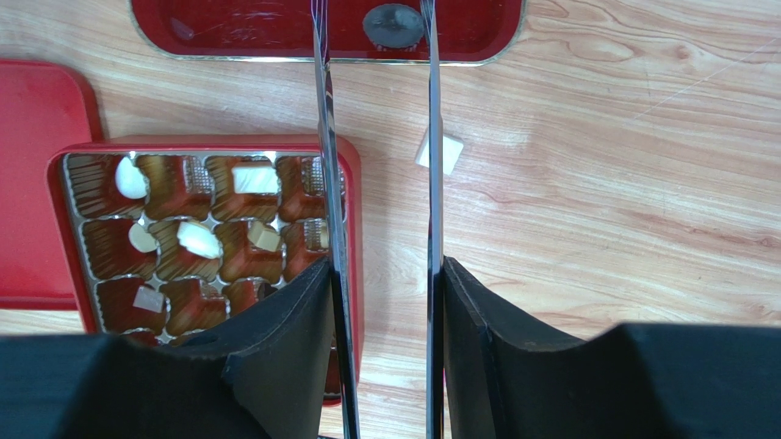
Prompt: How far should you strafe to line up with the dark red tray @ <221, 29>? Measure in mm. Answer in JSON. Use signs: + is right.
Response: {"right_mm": -107}

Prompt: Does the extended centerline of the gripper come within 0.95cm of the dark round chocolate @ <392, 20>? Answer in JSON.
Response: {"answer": false}

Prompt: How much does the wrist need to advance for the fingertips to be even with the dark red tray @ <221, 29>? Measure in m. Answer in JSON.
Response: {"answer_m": 0.174}

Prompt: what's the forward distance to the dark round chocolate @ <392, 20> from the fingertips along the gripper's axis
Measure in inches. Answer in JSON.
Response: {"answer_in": 6.3}

